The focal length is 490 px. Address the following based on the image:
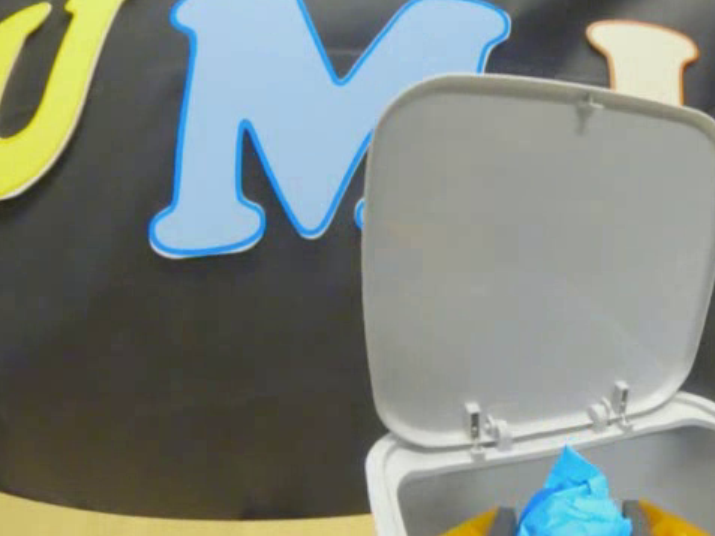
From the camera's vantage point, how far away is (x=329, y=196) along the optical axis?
0.49 meters

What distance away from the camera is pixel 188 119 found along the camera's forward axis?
1.529ft

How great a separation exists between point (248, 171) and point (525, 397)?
14.68 inches

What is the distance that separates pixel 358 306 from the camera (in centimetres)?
51.4

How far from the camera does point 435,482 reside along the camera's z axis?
22.4 centimetres

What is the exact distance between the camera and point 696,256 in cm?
22.7

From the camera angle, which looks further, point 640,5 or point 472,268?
point 640,5

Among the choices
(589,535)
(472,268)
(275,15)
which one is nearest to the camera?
(589,535)

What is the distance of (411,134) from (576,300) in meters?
0.13

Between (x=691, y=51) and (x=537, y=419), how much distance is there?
60.2cm

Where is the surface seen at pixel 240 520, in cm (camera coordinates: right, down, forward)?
(-18.9, 34.9, 54.0)

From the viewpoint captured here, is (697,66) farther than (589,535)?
Yes

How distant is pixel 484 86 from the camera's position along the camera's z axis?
0.652ft

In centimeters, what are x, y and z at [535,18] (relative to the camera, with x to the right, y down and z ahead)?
(17.4, -34.0, 47.2)

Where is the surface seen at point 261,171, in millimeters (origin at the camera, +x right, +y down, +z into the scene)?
(-106, -110, 487)

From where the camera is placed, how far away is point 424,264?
0.22 meters

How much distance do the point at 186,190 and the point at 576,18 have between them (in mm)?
493

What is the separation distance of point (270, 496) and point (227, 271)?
309 millimetres

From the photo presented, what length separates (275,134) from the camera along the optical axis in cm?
47.5

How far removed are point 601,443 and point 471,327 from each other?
11.1 centimetres

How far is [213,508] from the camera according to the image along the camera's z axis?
1.760ft

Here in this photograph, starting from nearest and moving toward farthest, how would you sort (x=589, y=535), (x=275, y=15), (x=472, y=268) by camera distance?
1. (x=589, y=535)
2. (x=472, y=268)
3. (x=275, y=15)

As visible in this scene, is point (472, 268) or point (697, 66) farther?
point (697, 66)
